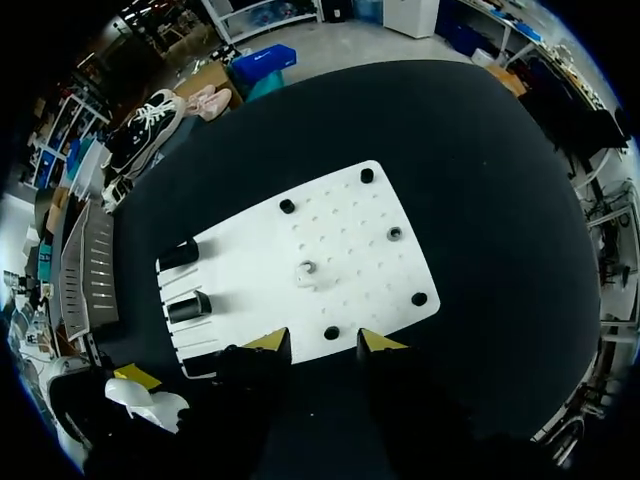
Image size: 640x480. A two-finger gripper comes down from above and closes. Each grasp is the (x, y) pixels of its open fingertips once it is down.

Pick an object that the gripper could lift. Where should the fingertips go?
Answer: [[190, 289], [202, 328]]

